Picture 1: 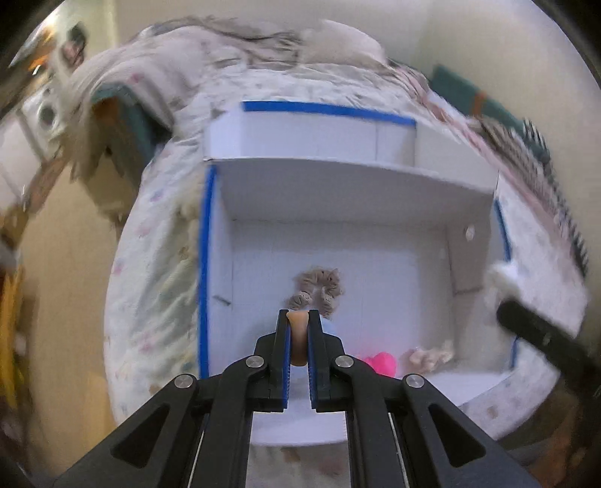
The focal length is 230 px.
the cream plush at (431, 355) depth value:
24 cm
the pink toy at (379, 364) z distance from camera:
22 cm
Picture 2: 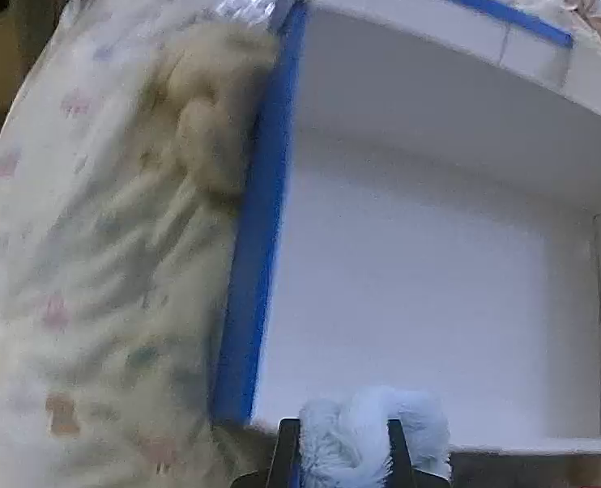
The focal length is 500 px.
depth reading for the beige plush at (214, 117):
33 cm
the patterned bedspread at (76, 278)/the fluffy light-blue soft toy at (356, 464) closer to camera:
the fluffy light-blue soft toy
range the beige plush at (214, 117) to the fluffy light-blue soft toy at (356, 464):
28 cm
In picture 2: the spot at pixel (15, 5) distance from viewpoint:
46 cm
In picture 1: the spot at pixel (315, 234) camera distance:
30 cm
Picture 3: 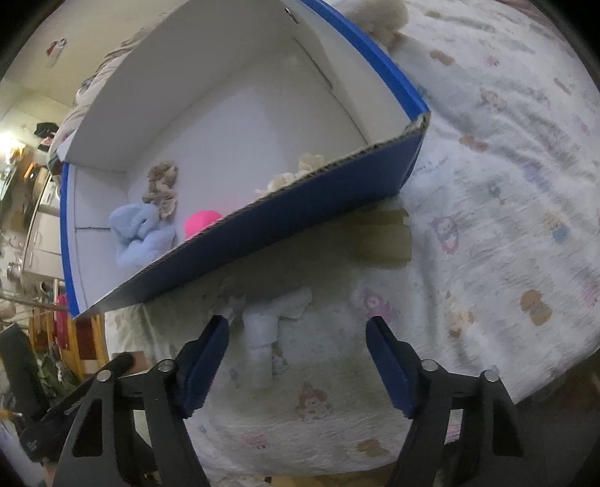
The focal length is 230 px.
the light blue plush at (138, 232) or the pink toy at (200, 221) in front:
the pink toy
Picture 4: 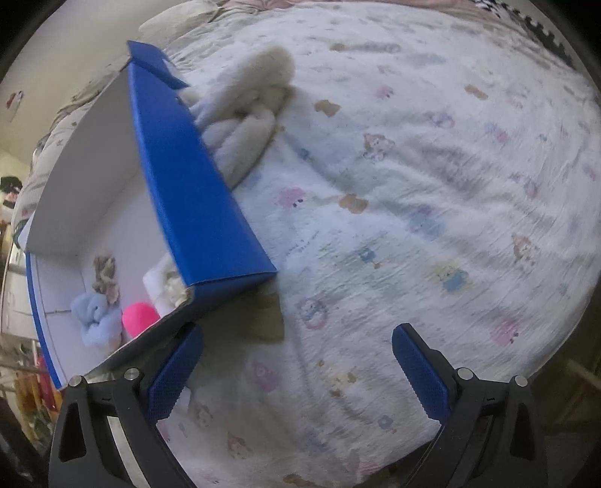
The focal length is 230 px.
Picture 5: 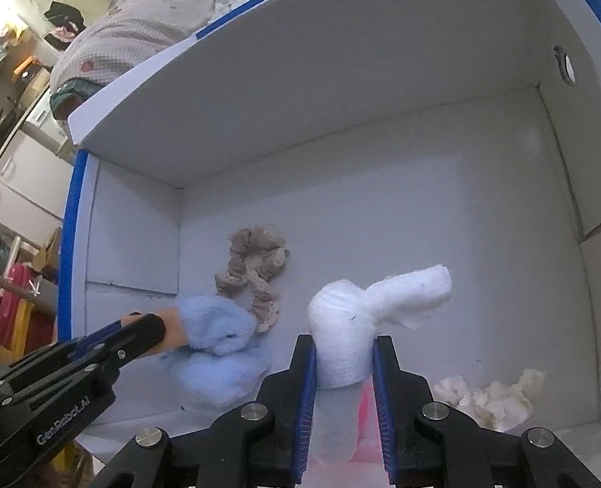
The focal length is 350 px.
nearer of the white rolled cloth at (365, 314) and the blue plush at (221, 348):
the white rolled cloth
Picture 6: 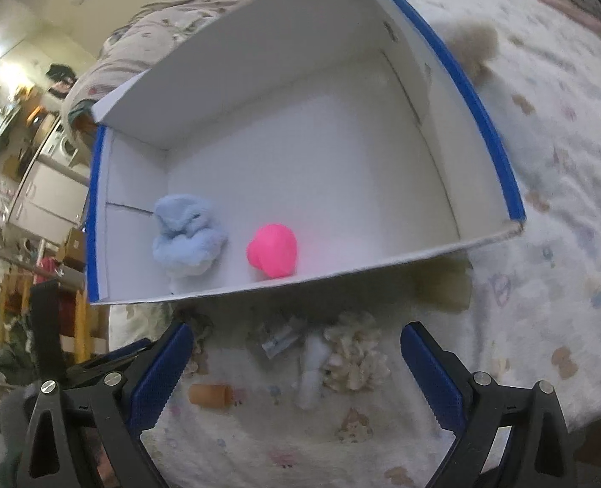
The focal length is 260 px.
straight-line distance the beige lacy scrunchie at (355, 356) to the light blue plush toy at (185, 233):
19 cm
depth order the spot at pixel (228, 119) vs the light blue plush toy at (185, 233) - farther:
the spot at pixel (228, 119)
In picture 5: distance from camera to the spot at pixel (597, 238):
12 cm
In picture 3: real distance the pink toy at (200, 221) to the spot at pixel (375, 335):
15 cm
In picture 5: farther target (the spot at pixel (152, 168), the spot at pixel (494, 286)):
the spot at pixel (152, 168)
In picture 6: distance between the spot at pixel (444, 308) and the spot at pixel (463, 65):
24 cm
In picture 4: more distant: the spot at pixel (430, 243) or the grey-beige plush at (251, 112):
the grey-beige plush at (251, 112)
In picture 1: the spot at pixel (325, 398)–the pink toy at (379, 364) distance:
19 cm
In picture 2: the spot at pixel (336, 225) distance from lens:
35 cm
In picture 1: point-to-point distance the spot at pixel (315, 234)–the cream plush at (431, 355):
22 cm
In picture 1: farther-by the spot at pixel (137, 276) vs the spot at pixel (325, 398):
20 cm
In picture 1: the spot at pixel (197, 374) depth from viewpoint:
23 cm
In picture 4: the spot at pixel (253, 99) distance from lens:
20 cm
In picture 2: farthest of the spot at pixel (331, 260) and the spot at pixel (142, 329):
the spot at pixel (331, 260)
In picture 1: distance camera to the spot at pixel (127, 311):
25 cm
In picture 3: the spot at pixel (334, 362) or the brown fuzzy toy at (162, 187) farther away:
the brown fuzzy toy at (162, 187)
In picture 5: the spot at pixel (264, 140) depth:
26 cm
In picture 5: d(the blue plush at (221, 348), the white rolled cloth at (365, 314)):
13 cm
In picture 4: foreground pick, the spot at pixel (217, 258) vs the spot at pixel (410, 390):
the spot at pixel (217, 258)
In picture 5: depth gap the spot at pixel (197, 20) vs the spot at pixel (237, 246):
41 cm
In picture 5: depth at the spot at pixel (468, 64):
16 cm
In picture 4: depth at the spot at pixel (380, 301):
15 cm
